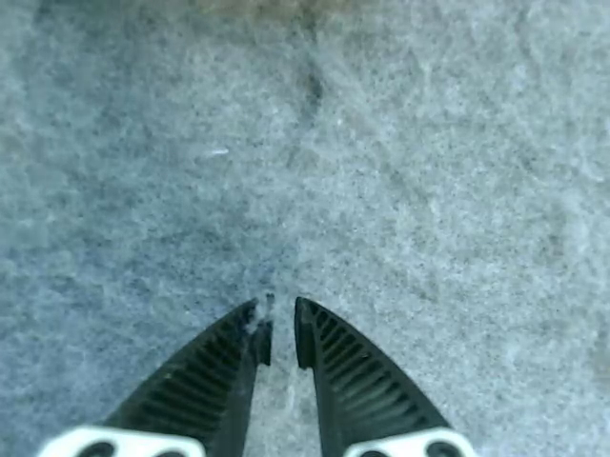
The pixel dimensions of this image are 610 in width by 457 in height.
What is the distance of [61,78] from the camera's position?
13.0 centimetres

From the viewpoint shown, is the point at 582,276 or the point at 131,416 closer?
the point at 131,416

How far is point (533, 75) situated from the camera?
0.489 ft

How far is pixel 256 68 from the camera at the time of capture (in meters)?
0.138

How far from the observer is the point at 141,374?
4.84 inches

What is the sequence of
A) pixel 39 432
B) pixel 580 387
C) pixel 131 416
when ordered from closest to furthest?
1. pixel 131 416
2. pixel 39 432
3. pixel 580 387

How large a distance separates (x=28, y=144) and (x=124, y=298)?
2.10 inches

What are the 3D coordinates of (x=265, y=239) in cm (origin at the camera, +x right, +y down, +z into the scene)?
(-1.6, 0.3, 13.2)

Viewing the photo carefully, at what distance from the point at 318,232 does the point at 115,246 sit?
0.060 m

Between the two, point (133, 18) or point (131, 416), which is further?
point (133, 18)

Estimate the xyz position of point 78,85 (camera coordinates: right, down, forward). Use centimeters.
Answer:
(-7.2, -4.3, 13.0)

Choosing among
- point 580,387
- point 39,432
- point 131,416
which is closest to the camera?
point 131,416

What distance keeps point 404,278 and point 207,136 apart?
76mm

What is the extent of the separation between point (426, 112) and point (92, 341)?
0.124 m

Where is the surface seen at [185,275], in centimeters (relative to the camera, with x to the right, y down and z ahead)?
(-3.9, 1.4, 12.7)

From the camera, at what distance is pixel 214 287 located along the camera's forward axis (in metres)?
0.128

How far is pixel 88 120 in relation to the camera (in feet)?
0.424

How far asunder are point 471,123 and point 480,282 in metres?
0.053

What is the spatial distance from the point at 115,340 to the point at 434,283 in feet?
0.318

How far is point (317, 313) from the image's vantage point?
11.2cm

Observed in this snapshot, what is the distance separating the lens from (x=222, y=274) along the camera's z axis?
0.129 m

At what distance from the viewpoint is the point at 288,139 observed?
0.136 m

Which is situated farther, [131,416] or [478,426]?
[478,426]
